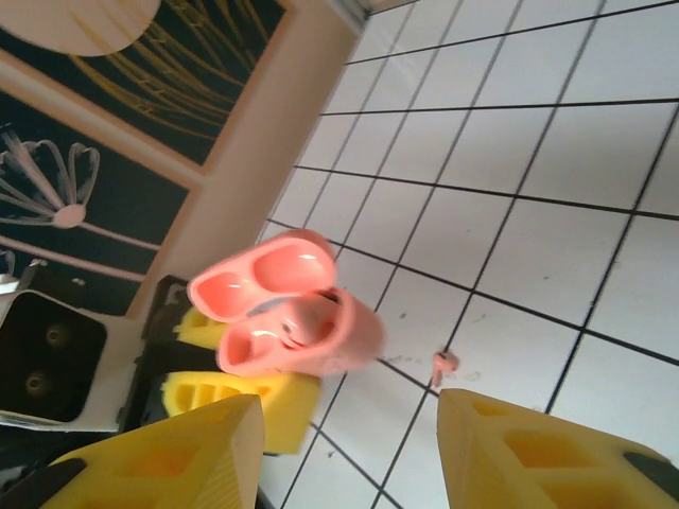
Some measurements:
* **depth of the white tiled floor seen at (593, 159):** 36 centimetres
* **the spot at (502, 60) observed depth:** 48 centimetres
* **measured depth of the spot at (54, 94):** 55 centimetres
* **farther from viewpoint the spot at (547, 461) vs the spot at (648, 48):** the spot at (648, 48)
* **camera range to the spot at (72, 89):** 57 centimetres
* **point-to-point distance the white tiled floor seen at (593, 159)–the spot at (72, 89):** 64 centimetres
* **depth reading for the spot at (118, 355):** 18 centimetres
